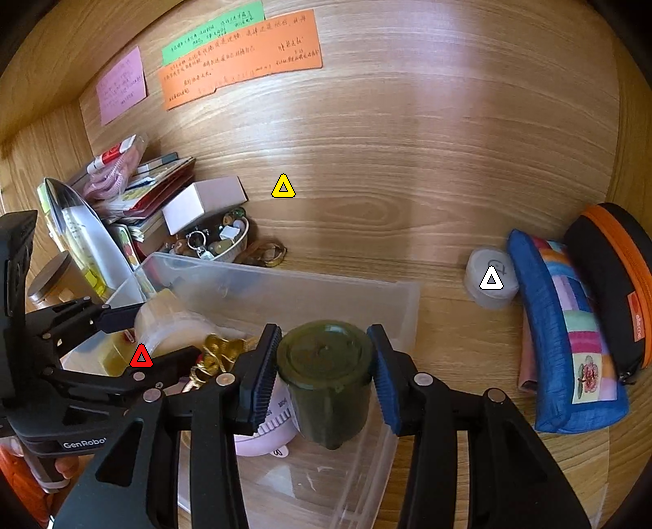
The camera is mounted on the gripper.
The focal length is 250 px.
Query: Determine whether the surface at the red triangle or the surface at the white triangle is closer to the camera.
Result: the surface at the red triangle
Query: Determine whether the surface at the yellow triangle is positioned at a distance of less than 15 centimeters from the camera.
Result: no
